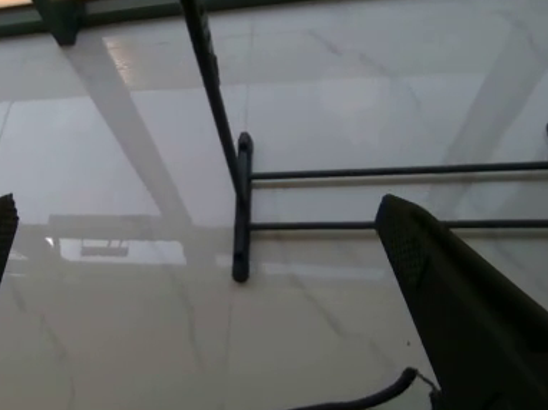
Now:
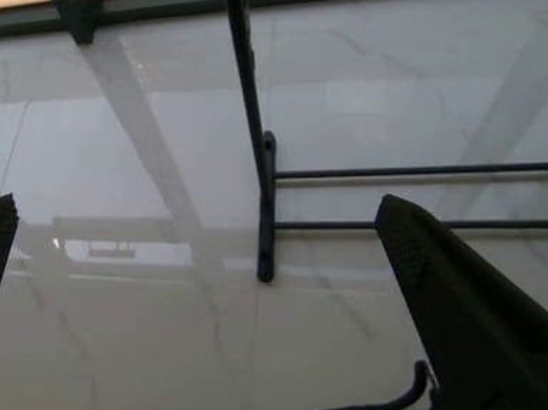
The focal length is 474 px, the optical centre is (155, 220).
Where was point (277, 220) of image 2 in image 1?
[253, 220]
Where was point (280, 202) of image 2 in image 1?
[256, 203]
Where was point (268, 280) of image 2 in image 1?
[243, 280]
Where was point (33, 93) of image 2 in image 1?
[17, 95]
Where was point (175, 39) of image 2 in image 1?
[157, 40]
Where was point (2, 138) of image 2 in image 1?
out of view
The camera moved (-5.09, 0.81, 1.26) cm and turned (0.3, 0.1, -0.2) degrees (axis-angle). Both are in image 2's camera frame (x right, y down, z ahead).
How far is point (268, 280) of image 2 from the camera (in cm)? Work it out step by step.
Same point in image 1: (243, 280)
Lens distortion: small
Corrected for the turn = (243, 280) rotated by (-0.3, -0.1, 0.2) degrees = (242, 283)
Parallax in x = 242 - 268 = -26 px
Pixels from centre = 242 - 155 = 87 px
Depth = (focal length · move right - pixels from centre · move ahead) / parallax = (474 · (-5.09) - 87 · 1.26) / (-26) = (-2412.66 - 109.62) / (-26) = -2522.28 / (-26) = 97.0 cm
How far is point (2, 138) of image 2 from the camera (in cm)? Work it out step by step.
Same point in image 1: out of view, so can't triangulate
Depth ≈ 132.4 cm
